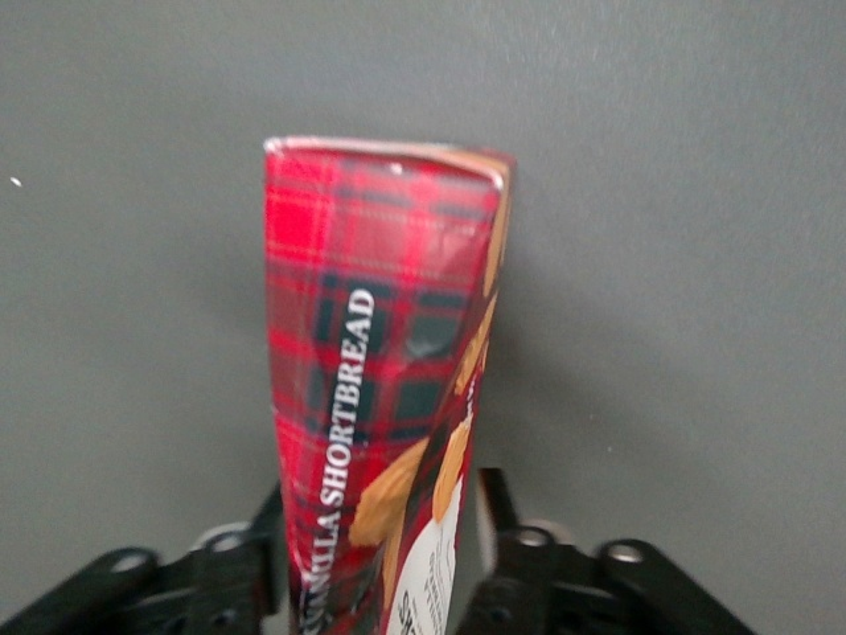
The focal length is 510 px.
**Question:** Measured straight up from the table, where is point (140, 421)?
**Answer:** 0.0 centimetres

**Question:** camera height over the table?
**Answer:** 19.4 centimetres

